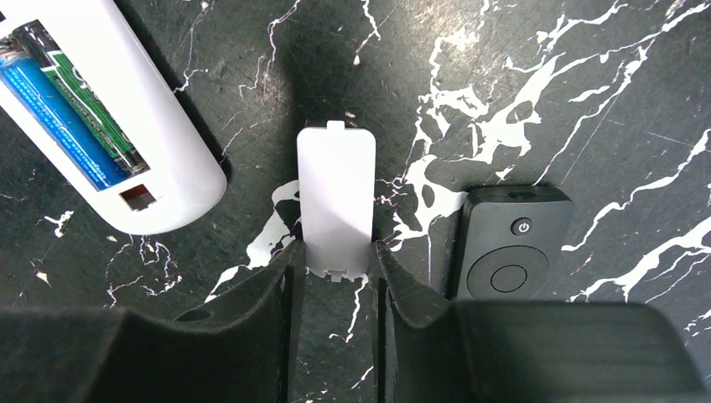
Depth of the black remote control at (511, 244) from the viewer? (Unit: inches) About 5.4 in.
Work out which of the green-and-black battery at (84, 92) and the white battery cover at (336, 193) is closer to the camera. The green-and-black battery.
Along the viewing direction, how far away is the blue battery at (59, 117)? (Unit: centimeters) About 10.4 cm.
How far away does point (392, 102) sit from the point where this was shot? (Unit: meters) About 0.122 m.
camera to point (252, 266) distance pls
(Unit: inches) About 6.2 in.
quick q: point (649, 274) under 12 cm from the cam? No.
